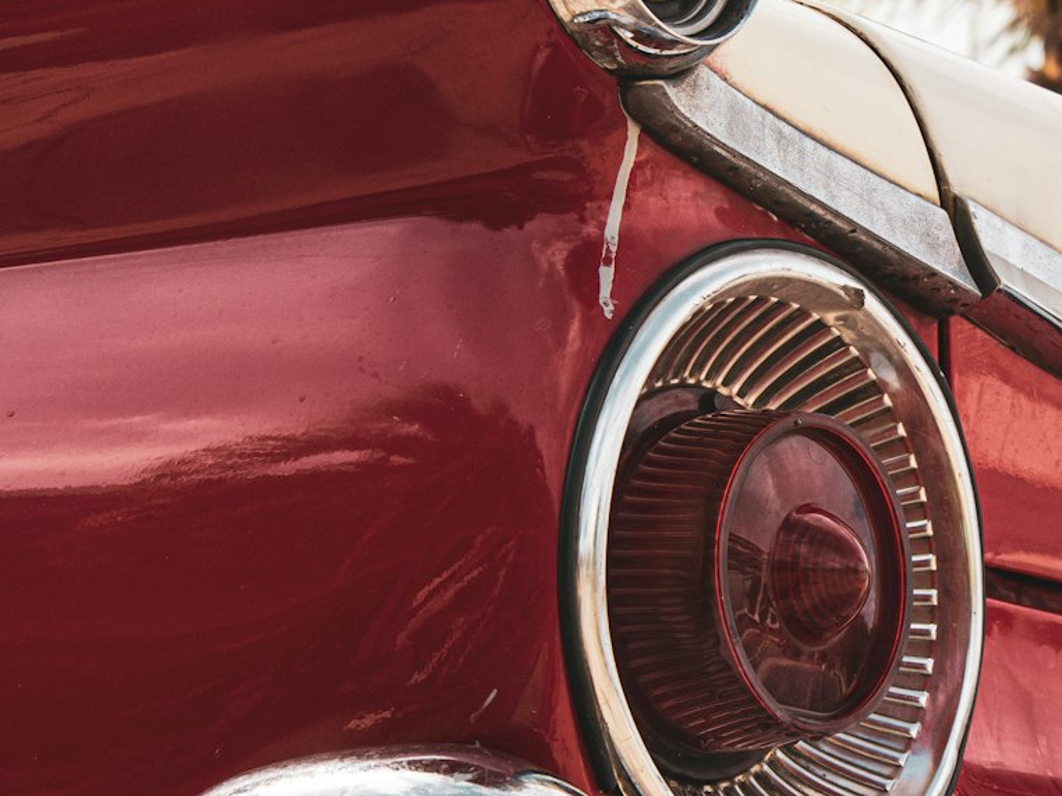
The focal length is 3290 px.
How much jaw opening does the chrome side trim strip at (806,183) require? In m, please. 0.032
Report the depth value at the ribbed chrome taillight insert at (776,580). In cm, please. 125.1
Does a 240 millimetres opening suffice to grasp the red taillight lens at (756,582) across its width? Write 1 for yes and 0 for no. 1
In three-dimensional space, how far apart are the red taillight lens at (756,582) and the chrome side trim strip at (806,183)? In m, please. 0.168
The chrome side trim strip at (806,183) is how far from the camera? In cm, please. 130.6
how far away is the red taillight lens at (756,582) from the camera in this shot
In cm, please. 124.7
